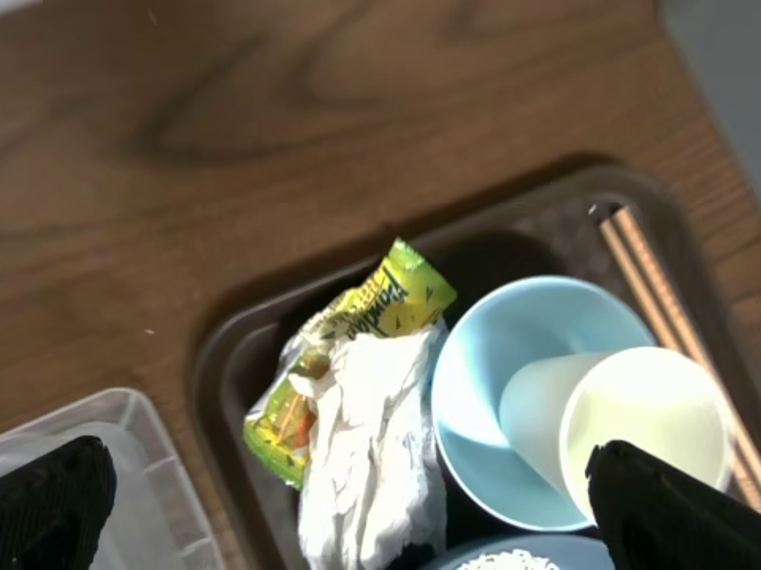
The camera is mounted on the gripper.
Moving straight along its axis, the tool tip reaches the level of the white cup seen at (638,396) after 10.3 centimetres.
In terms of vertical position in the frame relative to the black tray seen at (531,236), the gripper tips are further down.
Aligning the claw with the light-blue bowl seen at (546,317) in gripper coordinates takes 10.7 centimetres to the right and 6.8 centimetres down.
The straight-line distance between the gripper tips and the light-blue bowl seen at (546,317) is 21.8 centimetres.
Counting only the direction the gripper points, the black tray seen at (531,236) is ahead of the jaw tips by 21.3 centimetres.
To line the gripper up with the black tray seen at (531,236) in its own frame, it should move 10.5 centimetres to the right and 3.4 centimetres down.
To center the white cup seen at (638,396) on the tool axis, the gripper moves 12.1 centimetres to the right and 6.4 centimetres down.
